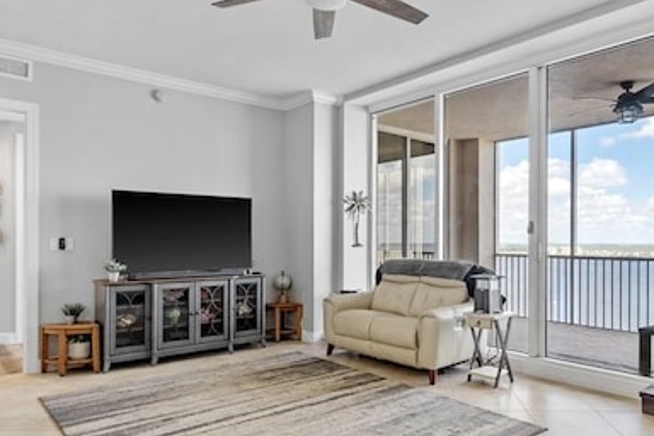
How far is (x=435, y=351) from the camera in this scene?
3.76 m

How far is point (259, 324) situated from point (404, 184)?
224 centimetres

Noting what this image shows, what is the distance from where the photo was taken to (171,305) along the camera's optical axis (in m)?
4.82

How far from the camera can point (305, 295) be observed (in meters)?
5.76

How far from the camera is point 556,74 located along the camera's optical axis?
408 cm

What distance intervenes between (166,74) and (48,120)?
1137 mm

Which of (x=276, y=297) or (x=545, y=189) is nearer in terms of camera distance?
(x=545, y=189)

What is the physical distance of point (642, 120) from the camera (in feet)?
11.7

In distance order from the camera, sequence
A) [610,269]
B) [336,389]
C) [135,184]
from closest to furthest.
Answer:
[336,389] → [610,269] → [135,184]

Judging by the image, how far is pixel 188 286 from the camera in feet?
16.1

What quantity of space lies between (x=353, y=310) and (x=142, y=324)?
1935 mm

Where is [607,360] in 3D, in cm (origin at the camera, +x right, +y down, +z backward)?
(229, 116, -373)

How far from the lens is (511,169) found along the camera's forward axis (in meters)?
4.51

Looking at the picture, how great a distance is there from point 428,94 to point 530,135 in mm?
1388

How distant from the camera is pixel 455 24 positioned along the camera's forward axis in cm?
380

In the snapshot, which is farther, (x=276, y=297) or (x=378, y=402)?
(x=276, y=297)

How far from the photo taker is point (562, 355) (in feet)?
12.9

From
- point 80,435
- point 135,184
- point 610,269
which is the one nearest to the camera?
point 80,435

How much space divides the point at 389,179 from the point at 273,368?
263cm

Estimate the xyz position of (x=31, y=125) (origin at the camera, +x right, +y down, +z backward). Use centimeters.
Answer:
(-253, -79, -474)

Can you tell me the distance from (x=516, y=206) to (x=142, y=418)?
3.43 metres

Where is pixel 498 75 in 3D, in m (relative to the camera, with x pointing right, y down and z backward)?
(1.59, -1.31, -4.47)

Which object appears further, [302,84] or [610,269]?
[302,84]
